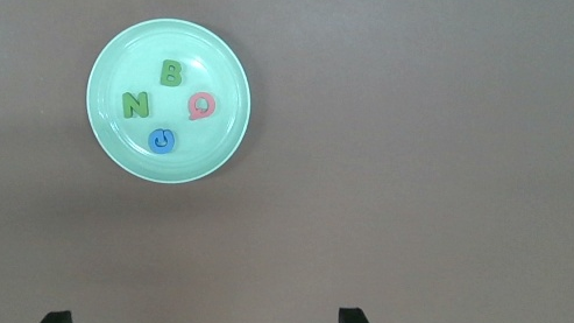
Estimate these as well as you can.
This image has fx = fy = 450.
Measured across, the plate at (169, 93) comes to 198 millimeters.
